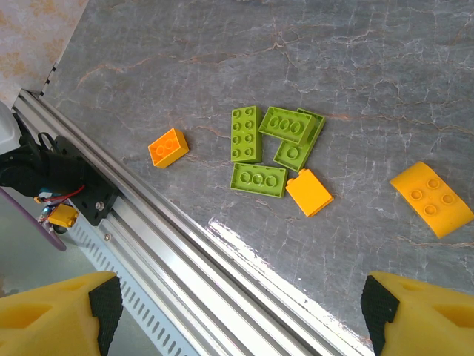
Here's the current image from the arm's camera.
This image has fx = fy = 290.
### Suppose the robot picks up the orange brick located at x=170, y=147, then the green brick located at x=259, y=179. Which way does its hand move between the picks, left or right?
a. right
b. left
a.

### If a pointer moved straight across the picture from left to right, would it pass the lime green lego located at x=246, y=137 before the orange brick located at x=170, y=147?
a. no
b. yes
a.

